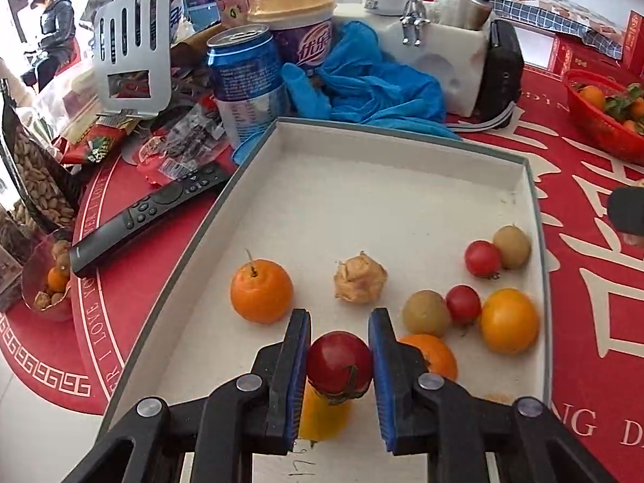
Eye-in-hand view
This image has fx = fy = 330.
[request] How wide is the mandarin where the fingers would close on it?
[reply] 3.6 centimetres
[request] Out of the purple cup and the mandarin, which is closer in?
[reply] the mandarin
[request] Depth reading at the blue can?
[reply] 23.7 centimetres
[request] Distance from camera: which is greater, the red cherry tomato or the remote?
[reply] the remote
